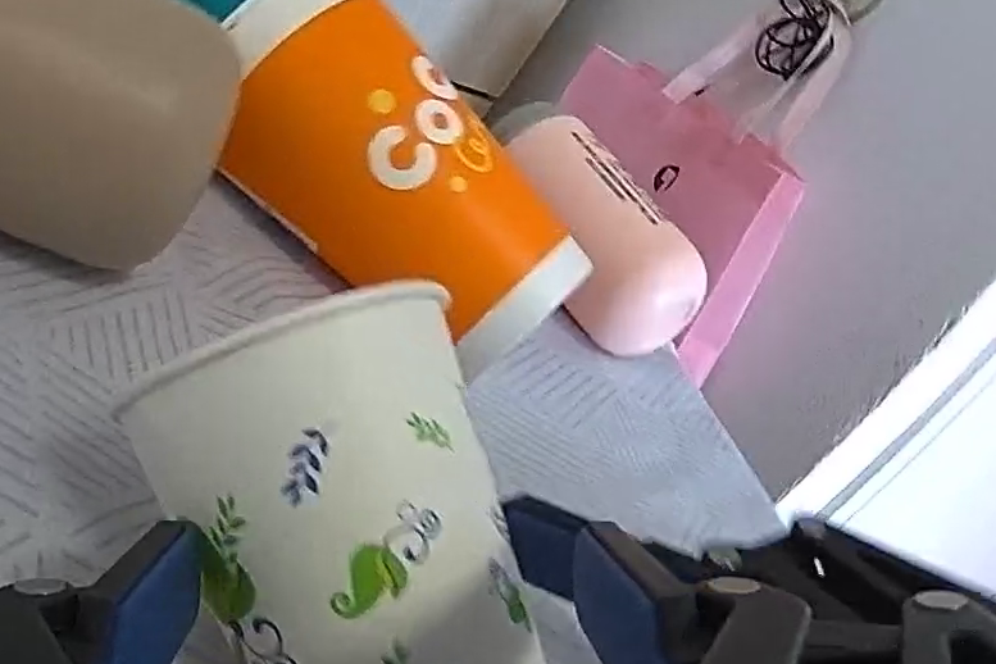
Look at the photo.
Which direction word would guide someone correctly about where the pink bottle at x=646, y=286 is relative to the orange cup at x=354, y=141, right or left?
Right

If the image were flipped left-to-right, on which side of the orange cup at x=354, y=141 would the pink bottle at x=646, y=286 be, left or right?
Left

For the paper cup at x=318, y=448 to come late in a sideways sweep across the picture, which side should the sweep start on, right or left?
Right

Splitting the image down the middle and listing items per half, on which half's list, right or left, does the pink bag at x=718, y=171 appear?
Right

